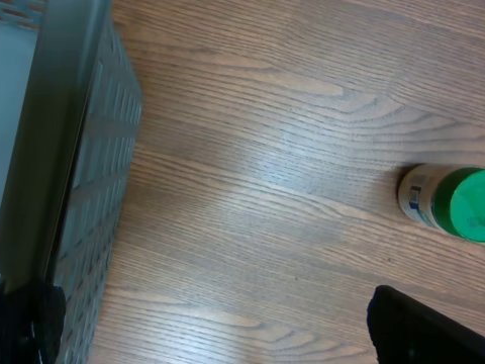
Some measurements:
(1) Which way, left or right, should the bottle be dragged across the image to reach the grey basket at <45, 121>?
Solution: left
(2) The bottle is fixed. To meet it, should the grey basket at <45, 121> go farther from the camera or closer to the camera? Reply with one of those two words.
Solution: farther
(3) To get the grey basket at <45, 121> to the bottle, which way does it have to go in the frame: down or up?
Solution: down
